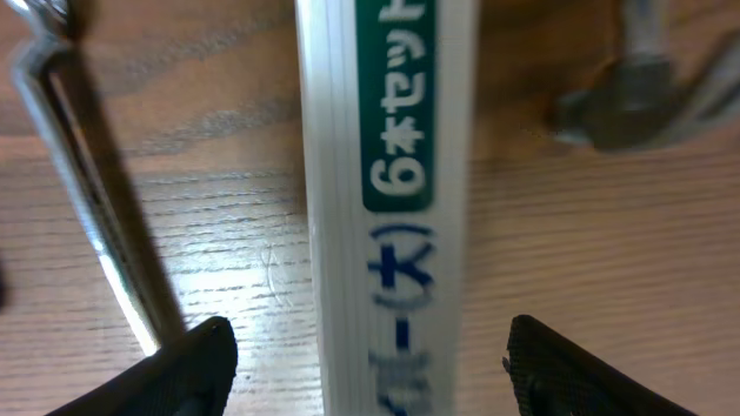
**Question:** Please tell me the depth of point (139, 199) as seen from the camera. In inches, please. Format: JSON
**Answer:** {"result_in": 4.9}

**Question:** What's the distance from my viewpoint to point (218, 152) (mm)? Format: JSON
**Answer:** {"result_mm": 121}

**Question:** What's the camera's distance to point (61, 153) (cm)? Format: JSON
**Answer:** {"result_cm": 10.7}

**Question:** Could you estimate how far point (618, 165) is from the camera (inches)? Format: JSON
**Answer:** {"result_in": 5.1}

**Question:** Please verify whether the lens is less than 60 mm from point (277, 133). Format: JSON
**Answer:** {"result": false}

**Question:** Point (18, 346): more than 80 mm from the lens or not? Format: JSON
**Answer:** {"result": true}

